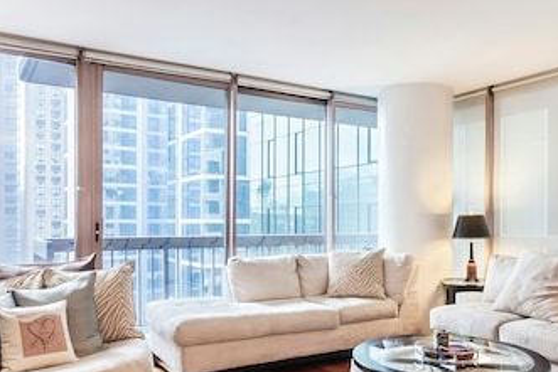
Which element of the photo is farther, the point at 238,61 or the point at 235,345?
the point at 238,61

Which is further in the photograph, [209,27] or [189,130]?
[189,130]

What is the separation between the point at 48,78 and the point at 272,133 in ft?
6.91

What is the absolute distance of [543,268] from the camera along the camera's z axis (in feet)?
11.7

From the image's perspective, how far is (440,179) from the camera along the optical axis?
5.12 m

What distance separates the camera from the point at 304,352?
12.5ft

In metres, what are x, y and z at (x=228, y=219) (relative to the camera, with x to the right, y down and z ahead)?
(-0.47, 0.34, 5.03)

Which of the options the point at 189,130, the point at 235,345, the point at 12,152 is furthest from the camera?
the point at 189,130

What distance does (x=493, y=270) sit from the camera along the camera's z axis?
414cm

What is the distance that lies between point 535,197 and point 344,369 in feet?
7.81

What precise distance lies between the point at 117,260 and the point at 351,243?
2507 mm

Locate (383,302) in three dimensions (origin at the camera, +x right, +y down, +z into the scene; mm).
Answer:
(904, 1005, 4307)

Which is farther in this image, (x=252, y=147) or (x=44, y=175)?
(x=252, y=147)

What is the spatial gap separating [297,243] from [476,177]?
2008 millimetres

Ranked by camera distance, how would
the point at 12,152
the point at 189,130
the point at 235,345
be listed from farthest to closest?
the point at 189,130 > the point at 12,152 > the point at 235,345

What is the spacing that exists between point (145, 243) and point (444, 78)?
3210 millimetres

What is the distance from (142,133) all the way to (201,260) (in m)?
1.32

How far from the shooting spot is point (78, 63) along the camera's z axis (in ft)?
14.5

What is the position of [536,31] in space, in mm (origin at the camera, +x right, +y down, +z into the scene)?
(1850, -1100, 3667)

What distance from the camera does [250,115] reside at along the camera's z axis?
5.35m

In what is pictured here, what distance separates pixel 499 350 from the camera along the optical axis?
264 cm

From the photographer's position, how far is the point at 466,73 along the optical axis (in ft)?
15.6

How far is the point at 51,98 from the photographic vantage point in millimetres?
4459
